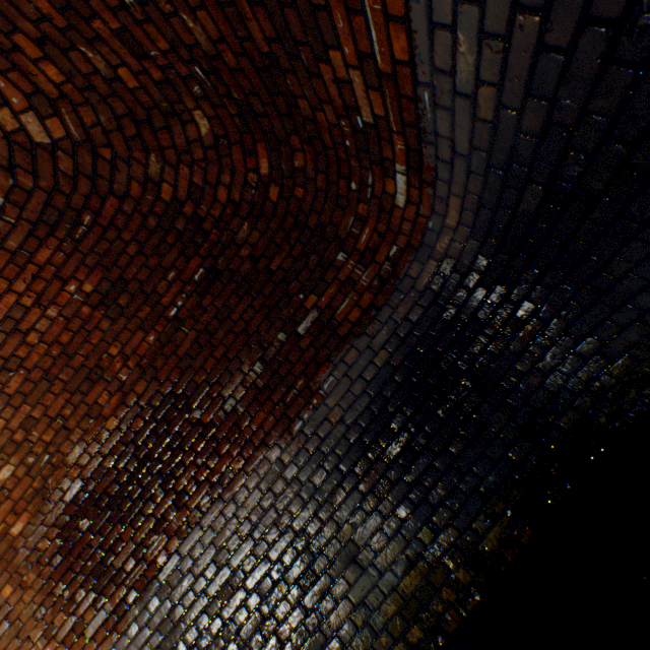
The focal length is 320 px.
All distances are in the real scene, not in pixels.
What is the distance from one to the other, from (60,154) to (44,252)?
2.49ft

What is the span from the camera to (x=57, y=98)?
6.97ft

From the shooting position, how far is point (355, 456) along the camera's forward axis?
231 centimetres

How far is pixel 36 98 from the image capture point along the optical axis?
82.6 inches

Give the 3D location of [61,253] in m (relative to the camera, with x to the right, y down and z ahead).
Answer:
(-2.12, -0.58, 2.62)

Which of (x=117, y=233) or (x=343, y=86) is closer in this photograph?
(x=343, y=86)

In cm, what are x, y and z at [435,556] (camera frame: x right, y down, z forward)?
(68, 143, 202)

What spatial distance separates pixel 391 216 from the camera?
7.60 feet

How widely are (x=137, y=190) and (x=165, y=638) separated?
11.4 ft

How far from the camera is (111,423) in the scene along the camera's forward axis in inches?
113

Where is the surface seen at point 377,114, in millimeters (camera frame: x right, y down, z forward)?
(272, -1096, 1689)

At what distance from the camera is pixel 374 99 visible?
1604 millimetres

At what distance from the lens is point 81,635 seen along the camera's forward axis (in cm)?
269

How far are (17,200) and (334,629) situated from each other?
12.2 ft

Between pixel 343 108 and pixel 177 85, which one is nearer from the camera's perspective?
pixel 343 108

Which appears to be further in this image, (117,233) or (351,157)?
(117,233)

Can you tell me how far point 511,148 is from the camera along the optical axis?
1344 mm

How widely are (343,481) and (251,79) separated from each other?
267 cm

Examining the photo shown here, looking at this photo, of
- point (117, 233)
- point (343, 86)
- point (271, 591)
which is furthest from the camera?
point (117, 233)

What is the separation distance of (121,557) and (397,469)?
2456 mm

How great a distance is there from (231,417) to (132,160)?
216 centimetres

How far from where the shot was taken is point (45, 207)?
248 cm

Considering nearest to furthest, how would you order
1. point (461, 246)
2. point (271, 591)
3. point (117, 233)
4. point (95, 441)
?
point (461, 246) < point (271, 591) < point (117, 233) < point (95, 441)
